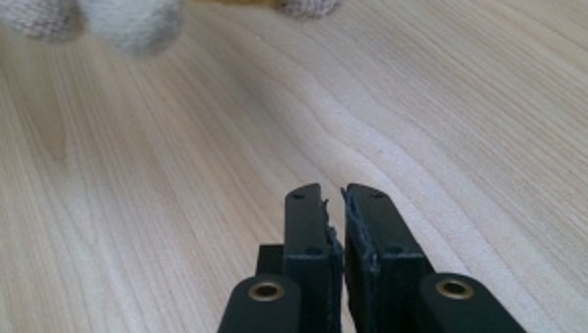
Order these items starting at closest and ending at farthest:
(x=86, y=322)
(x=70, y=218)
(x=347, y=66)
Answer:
(x=86, y=322) → (x=70, y=218) → (x=347, y=66)

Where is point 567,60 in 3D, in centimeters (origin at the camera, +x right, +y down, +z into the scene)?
(12.2, -4.7, 19.5)

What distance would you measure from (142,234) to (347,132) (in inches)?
3.74

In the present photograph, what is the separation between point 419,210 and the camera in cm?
16.4

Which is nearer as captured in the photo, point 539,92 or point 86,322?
point 86,322

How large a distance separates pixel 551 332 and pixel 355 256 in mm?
96

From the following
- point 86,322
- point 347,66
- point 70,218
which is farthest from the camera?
point 347,66

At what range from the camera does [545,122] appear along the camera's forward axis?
0.18 meters

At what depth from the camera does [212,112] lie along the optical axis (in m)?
0.20

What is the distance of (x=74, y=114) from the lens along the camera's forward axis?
21.4cm

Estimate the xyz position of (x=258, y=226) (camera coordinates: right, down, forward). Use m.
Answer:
(-0.014, 0.024, 0.169)

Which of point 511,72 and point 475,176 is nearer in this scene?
point 475,176

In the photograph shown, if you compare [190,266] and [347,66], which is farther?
[347,66]

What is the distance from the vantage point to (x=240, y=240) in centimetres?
16.7

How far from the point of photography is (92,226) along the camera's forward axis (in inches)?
7.03

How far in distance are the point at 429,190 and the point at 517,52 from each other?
0.09 m

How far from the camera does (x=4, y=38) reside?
0.834 ft

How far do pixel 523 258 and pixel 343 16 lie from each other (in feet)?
0.47

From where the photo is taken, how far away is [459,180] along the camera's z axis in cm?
16.9

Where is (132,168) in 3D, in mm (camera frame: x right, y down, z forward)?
(-71, 1, 192)

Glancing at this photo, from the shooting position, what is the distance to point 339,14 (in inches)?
9.00

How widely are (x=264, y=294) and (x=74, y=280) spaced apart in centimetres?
12.8

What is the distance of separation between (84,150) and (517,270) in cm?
18.7
